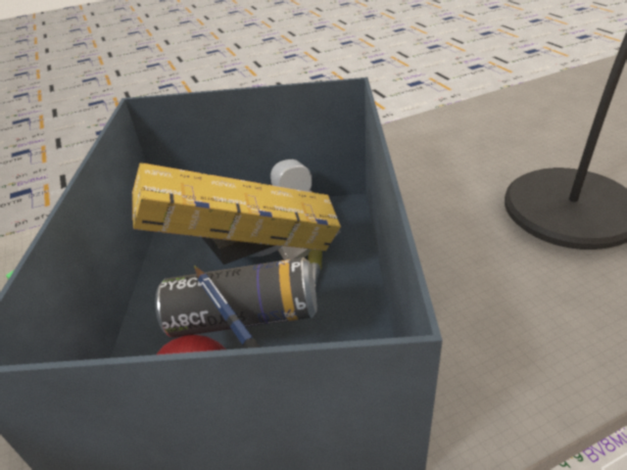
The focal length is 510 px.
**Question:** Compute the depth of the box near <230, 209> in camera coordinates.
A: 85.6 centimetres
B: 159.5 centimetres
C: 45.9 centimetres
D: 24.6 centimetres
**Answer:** C

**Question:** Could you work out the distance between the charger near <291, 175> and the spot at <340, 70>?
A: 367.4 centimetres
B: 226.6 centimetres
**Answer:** B

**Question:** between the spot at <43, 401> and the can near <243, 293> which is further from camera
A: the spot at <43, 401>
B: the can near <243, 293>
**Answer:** B

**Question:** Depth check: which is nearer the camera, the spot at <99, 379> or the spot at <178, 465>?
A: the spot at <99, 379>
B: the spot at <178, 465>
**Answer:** A

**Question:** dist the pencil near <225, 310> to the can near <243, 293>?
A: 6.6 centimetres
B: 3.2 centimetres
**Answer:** B

